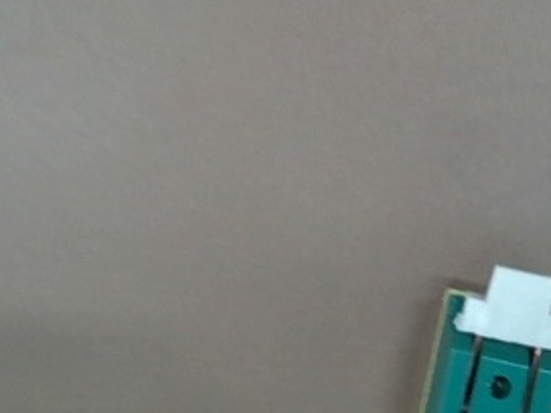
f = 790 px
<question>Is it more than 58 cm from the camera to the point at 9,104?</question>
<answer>no</answer>
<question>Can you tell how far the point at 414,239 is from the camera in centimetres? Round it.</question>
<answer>34 cm</answer>
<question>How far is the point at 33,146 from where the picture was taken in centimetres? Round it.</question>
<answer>36 cm</answer>
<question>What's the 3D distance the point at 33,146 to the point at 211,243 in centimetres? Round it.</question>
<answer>9 cm</answer>
